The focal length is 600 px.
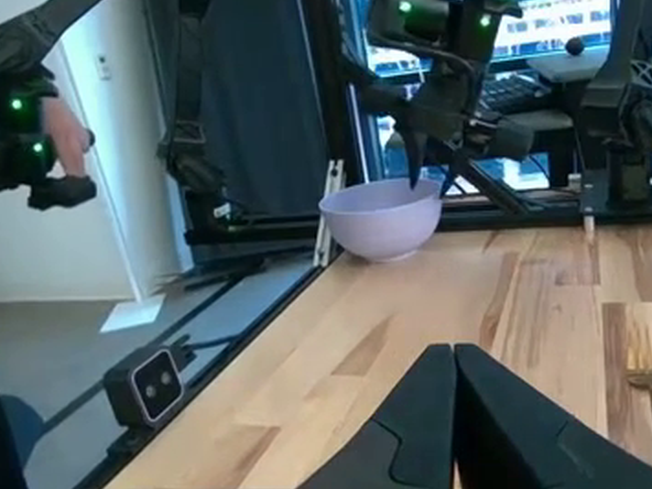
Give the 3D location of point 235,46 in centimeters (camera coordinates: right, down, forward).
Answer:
(-43.4, -97.1, 303.5)

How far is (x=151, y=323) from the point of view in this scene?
283.9 cm

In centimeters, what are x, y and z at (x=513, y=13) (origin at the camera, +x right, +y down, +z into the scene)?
(18.2, -22.4, 56.5)

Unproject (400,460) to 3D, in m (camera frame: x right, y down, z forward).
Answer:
(0.008, 0.023, 0.063)

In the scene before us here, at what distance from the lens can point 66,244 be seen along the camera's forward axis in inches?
124.27

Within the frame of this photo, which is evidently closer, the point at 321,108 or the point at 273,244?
the point at 321,108

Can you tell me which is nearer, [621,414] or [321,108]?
[621,414]

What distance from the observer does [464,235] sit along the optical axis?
753 mm

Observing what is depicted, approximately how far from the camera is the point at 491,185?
0.734 meters

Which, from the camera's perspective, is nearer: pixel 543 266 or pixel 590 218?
pixel 543 266

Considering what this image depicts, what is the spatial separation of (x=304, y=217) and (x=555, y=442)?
860 mm

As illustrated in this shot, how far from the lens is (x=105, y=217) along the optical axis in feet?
9.932

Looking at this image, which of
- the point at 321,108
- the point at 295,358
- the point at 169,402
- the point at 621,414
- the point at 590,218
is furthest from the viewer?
the point at 321,108

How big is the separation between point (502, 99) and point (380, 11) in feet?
2.556

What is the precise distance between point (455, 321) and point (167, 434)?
25.6cm

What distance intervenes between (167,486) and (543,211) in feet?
1.772

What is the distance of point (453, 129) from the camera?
22.92 inches

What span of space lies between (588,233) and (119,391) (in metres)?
0.532

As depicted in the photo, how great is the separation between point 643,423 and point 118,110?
3.050 m

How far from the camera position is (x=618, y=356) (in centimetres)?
42.4

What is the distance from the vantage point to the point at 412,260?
699 millimetres

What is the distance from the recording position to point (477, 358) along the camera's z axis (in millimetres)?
96

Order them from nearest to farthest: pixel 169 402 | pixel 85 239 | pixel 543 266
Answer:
pixel 169 402 → pixel 543 266 → pixel 85 239
